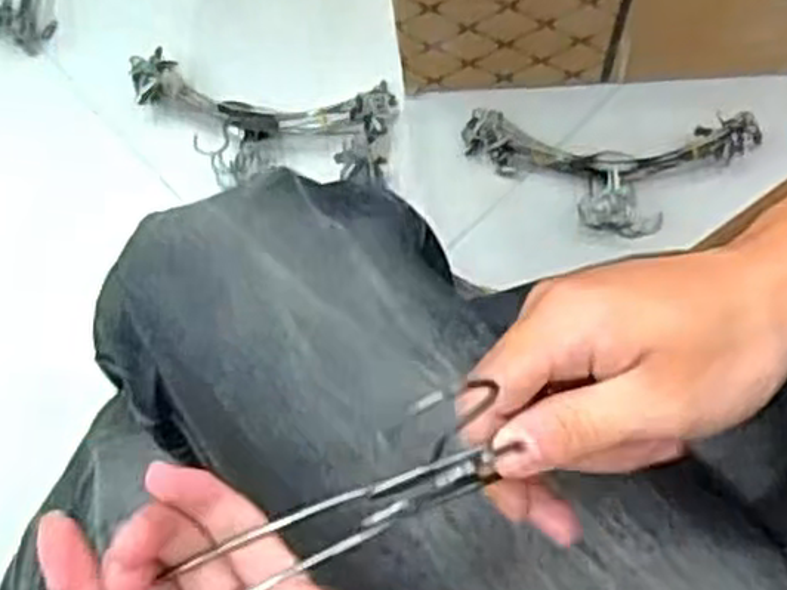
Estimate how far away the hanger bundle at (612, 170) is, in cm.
106.4
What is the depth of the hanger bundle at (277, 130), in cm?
109.3
